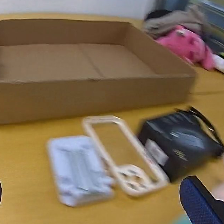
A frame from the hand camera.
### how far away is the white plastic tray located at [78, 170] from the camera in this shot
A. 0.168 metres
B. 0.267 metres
B.

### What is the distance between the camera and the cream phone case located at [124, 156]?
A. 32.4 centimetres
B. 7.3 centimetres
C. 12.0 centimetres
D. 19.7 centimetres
A.

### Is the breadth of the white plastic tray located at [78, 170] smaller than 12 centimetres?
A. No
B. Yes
B.

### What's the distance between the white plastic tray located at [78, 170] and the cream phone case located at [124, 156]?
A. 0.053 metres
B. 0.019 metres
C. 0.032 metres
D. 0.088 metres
D.

